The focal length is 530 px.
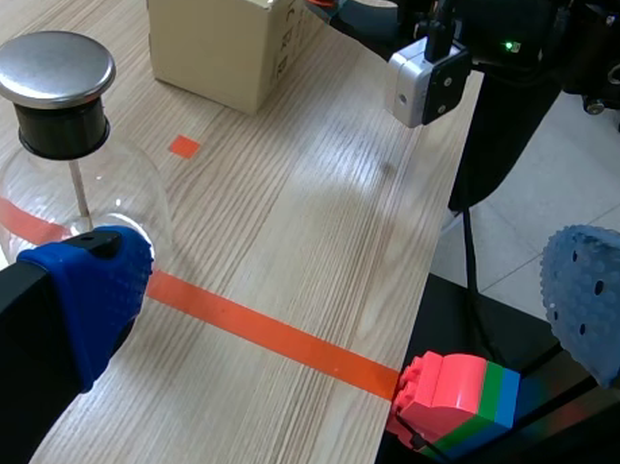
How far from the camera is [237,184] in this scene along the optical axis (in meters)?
0.395

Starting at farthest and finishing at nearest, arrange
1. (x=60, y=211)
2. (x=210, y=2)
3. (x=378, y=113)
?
(x=378, y=113)
(x=210, y=2)
(x=60, y=211)

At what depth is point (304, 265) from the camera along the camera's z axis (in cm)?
36.3

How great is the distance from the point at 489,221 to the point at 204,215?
3.952ft

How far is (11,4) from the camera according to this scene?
472 mm

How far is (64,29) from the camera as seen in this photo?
0.464m

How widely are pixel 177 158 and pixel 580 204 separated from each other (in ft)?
4.745

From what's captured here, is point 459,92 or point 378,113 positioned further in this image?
point 378,113

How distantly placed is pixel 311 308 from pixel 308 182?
0.352 feet

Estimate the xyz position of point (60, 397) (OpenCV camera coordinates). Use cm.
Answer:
(-4.3, 2.9, 9.0)

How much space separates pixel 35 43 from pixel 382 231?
0.252 metres

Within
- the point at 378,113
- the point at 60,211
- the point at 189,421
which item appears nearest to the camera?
the point at 60,211

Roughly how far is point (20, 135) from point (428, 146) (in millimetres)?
318

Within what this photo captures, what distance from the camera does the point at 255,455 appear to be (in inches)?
11.33

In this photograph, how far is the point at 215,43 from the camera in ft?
1.311

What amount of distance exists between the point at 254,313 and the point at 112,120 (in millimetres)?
198

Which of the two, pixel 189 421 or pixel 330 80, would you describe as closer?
pixel 189 421

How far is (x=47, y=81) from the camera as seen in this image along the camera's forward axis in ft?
0.697

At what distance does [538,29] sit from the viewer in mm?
324

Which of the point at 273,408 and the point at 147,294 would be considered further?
the point at 147,294

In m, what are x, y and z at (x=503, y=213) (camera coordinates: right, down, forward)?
(0.532, -0.050, 1.466)

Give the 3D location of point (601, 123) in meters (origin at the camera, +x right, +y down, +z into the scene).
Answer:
(0.989, -0.369, 1.794)

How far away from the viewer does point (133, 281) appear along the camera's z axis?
10.8 cm
